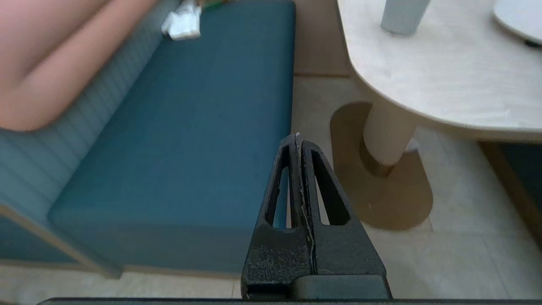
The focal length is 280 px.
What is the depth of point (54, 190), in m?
0.656
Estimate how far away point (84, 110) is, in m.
0.728
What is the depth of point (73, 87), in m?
0.641
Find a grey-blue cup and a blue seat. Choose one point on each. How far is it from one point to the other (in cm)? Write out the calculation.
Grey-blue cup: pixel (407, 20), depth ~ 45.3 cm
Blue seat: pixel (159, 202), depth ~ 58.3 cm
Difference in the image plane ~ 56.7 cm
Depth difference = 58.3 - 45.3 = 13.0 cm
Straight-line distance = sqrt(difference in the image plane**2 + depth difference**2) = sqrt(56.7**2 + 13.0**2) = 58.2 cm
